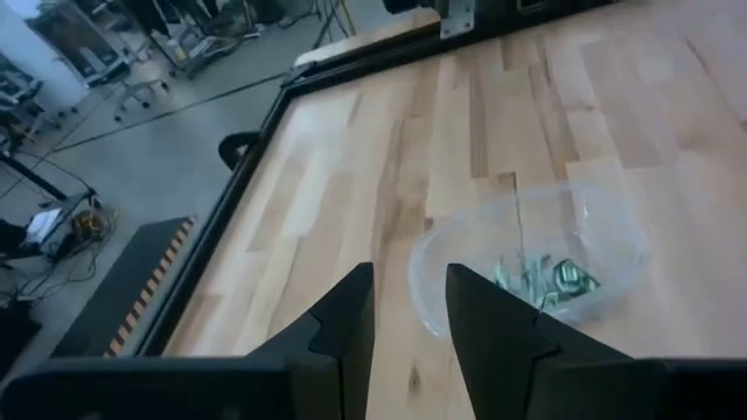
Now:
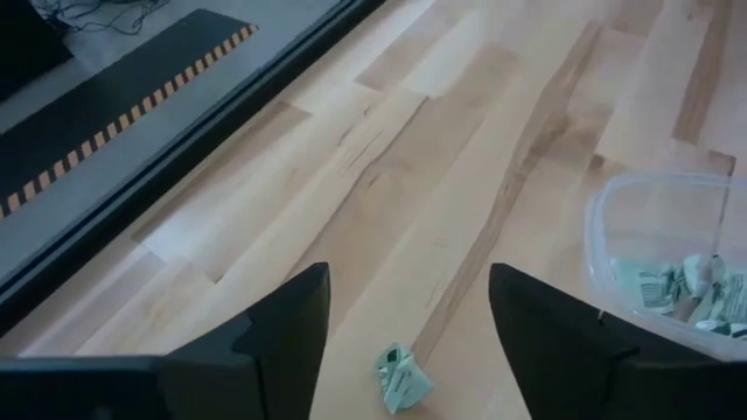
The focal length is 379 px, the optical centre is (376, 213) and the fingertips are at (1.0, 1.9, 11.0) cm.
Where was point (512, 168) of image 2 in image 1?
[374, 259]
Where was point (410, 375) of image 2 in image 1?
out of view
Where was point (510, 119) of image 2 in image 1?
[362, 223]
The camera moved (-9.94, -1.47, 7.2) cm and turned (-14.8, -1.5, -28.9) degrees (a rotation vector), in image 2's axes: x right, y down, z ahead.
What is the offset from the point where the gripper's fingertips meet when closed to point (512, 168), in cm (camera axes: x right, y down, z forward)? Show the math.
Same point in image 1: (374, 259)
Lens distortion: small
Corrected for the turn = (374, 259) rotated by (14.8, 1.5, 28.9) degrees = (386, 160)
Disparity in x = 386 - 512 = -126 px
Pixels from centre = 386 - 376 = 10 px
Depth = (focal length * move right - pixels from centre * move ahead) / disparity = (379 * (-9.94) - 10 * 7.2) / (-126) = (-3767.26 - 72) / (-126) = -3839.26 / (-126) = 30.5 cm
Right of the camera = (x - centre x) * depth / focal length = (512 - 376) * 30.5 / 379 = 10.9 cm
Down from the camera = (y - centre y) * depth / focal length = (168 - 213) * 30.5 / 379 = -3.6 cm
From the fingertips = (right, down, depth) - fingertips = (10.9, -3.6, 30.5) - (1.0, 1.9, 11.0) = (9.9, -5.5, 19.5) cm
Between the fingers? no
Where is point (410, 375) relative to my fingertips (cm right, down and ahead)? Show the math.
Same point in image 1: out of view, so can't triangulate
Estimated depth ≈ 22.8 cm
Right of the camera = (x - centre x) * depth / focal length = (410 - 376) * 22.8 / 379 = 2.0 cm
Down from the camera = (y - centre y) * depth / focal length = (375 - 213) * 22.8 / 379 = 9.7 cm
From the fingertips = (right, down, depth) - fingertips = (2.0, 9.7, 22.8) - (1.0, 1.9, 11.0) = (1.0, 7.8, 11.8) cm
Between the fingers? no
